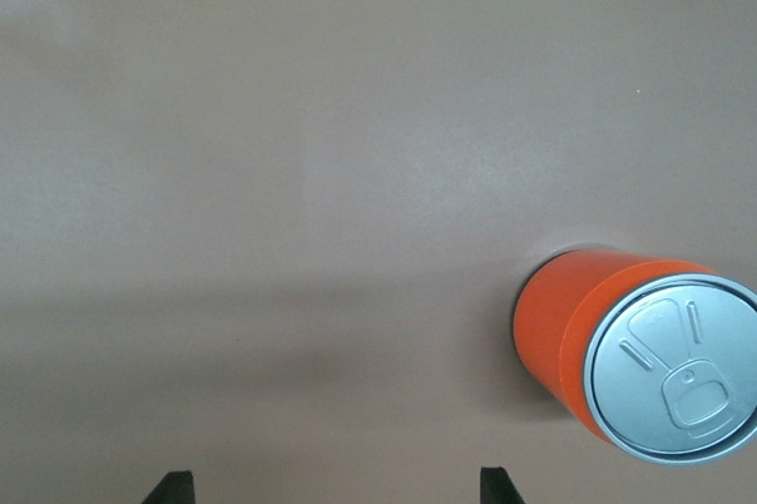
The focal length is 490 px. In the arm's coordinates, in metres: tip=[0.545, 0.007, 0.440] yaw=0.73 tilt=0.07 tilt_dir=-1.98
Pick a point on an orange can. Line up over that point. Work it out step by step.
Orange can: pixel (568, 335)
Where the gripper would land: (381, 294)
Error right in the image ~ 0.174 m
Error up in the image ~ -0.014 m
Image right, in the arm's axes = (cos(yaw), sin(yaw)) = (cos(0.73), sin(0.73)) = (0.745, 0.667)
Image up, in the arm's axes = (-sin(yaw), cos(yaw)) = (-0.667, 0.745)
Move = error right * image right + error up * image up = 0.174 * (0.745, 0.667) + (-0.014) * (-0.667, 0.745) = (0.139, 0.106) m
New position = tip + move = (0.545, 0.007) + (0.139, 0.106) = (0.684, 0.113) m
Distance to move = sqrt(0.139**2 + 0.106**2) = 0.175 m
Lined up before moving (within 0.02 m)? 0.175 >= 0.02, so no
